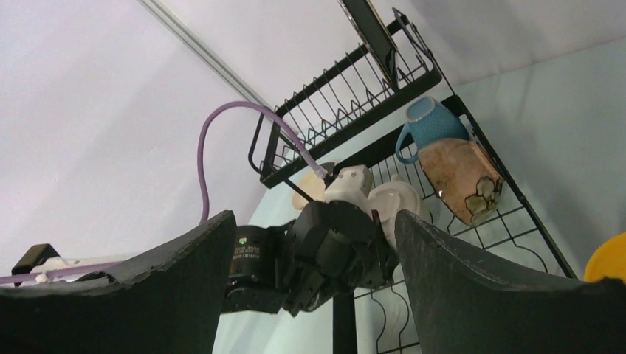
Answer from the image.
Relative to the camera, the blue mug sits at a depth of 48.6 cm.
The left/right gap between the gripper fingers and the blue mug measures 18.2 cm right.
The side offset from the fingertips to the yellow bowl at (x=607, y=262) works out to 25.9 cm right.
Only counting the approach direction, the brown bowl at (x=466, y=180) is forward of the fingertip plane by 15.9 cm.
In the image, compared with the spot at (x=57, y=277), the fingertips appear higher.
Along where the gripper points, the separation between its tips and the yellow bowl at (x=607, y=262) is 3.8 cm.
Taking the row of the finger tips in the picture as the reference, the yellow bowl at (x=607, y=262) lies below it.
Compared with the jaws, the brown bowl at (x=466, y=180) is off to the right.
